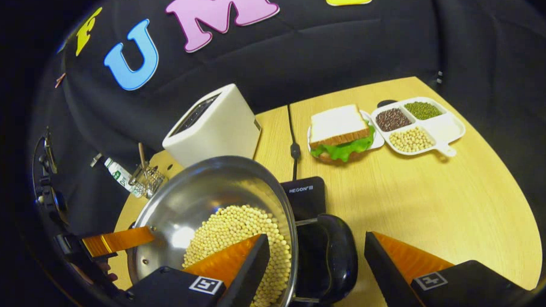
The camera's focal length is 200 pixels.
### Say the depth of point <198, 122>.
About 323mm

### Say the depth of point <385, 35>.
About 477mm

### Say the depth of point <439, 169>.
About 199mm

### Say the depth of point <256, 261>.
About 110mm

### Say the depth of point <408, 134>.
About 262mm

